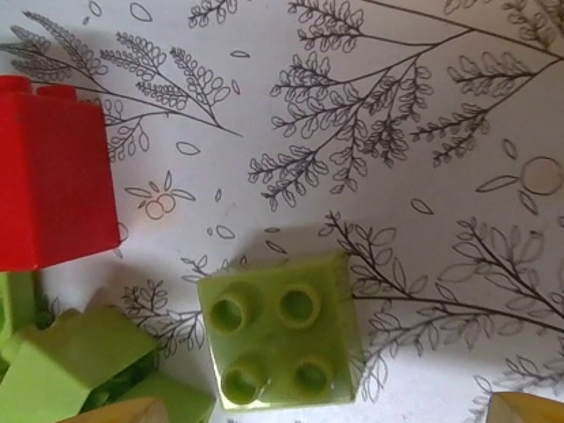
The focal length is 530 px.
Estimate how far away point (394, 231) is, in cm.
12.9
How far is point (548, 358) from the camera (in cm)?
12.5
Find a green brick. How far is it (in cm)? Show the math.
Location: (279, 329)
Edge pixels: (270, 265), (295, 407)
Size in the image = sqrt((295 - 270)**2 + (407 - 265)**2) = 144 px
True size ~ 3.2 cm
Depth = focal length * true size / size in the image = 530 * 3.2 / 144 = 11.8 cm
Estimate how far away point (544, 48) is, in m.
0.12
